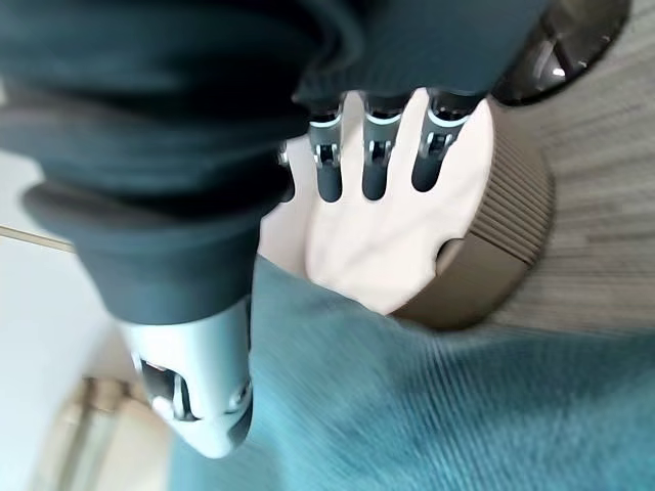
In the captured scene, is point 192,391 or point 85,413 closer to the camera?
point 192,391

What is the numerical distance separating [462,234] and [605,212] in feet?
1.00

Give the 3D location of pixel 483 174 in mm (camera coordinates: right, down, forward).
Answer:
(252, -126, 473)

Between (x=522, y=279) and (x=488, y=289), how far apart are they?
8.9 centimetres

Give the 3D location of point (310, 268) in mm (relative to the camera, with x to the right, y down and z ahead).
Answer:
(-3, 20, 806)

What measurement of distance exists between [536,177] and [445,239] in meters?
0.21

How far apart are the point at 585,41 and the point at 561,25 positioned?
3.33 inches

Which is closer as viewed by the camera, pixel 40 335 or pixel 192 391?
pixel 192 391

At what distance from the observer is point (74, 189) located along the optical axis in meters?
0.04

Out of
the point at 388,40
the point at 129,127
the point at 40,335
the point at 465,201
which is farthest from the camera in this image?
the point at 40,335

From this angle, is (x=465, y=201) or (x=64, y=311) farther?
(x=64, y=311)

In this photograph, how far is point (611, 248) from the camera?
0.54 m

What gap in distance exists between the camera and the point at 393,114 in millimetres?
135

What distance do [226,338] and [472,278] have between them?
0.55 meters

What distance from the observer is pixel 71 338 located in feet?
2.32

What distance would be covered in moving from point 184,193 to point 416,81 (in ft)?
0.19

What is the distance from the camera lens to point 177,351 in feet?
0.20

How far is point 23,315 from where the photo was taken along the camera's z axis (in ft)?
2.20

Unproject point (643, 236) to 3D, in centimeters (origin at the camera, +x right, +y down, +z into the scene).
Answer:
(53.0, -3.8, 50.8)

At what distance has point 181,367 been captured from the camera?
0.212 feet

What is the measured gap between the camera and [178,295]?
54 millimetres

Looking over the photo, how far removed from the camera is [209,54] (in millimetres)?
39

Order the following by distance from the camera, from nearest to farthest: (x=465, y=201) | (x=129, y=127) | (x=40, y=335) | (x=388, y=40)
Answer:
(x=129, y=127)
(x=388, y=40)
(x=465, y=201)
(x=40, y=335)
